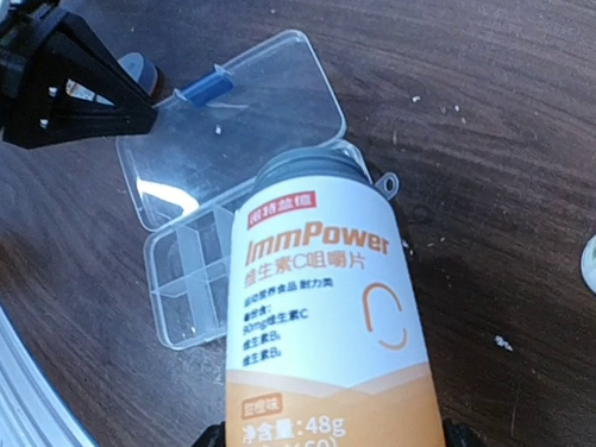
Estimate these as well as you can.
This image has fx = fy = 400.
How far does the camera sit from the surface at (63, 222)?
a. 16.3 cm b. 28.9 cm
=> b
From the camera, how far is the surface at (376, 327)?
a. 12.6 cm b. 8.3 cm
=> b
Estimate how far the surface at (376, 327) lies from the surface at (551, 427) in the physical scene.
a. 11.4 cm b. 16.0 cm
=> a
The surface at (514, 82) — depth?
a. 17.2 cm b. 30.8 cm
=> a
